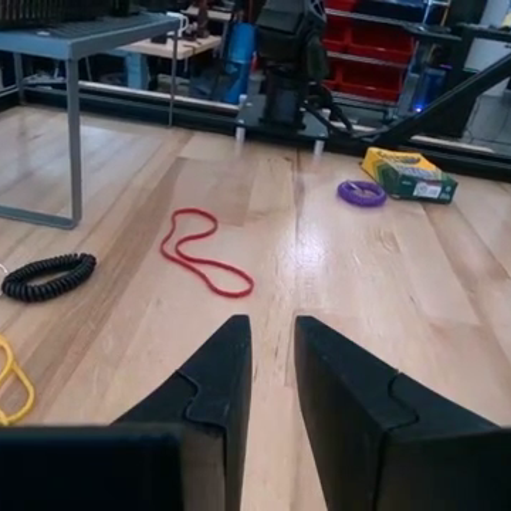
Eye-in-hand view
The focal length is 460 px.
- If the box seen at <409, 178> were slid to the black coil, which way would it move in the image, down or up?
- down
- Toward the box seen at <409, 178>: must the black coil shift left or right in the frame?
- right
- to bring the black coil to the box seen at <409, 178>, closer to camera or farther from camera?
- farther
